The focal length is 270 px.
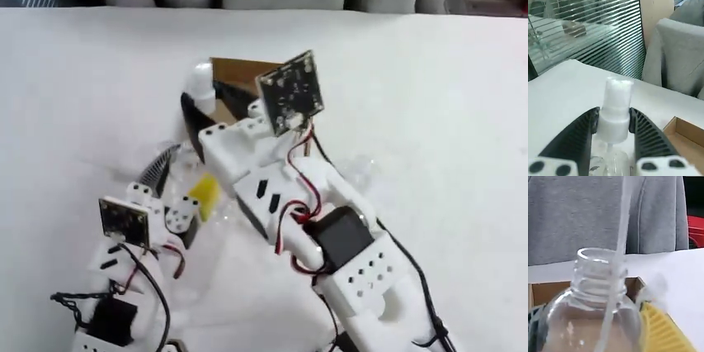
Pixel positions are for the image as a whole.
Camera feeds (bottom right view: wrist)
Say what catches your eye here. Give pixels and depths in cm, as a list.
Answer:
- box (537, 292): 35.7 cm
- upright bottle (580, 331): 10.8 cm

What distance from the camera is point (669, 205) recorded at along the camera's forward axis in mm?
544

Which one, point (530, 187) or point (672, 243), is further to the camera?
point (672, 243)

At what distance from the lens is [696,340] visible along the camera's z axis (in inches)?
14.47

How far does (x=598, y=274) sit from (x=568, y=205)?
37.8 cm

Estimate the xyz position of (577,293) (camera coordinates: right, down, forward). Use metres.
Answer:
(-0.016, 0.012, 0.111)

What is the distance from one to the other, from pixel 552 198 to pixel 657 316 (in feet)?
1.23

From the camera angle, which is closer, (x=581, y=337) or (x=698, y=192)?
(x=581, y=337)

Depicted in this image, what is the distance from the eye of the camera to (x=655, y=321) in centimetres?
11.4

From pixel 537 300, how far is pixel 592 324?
10.71 inches

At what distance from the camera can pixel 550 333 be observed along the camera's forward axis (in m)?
0.11

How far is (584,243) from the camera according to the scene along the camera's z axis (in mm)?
518

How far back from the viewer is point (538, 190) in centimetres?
43.2

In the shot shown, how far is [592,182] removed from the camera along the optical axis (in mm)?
459

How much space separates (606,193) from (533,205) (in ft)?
0.42

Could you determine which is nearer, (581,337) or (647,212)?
(581,337)

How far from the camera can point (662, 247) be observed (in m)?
0.58

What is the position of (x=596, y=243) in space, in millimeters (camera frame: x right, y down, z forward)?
(-37, -39, 527)
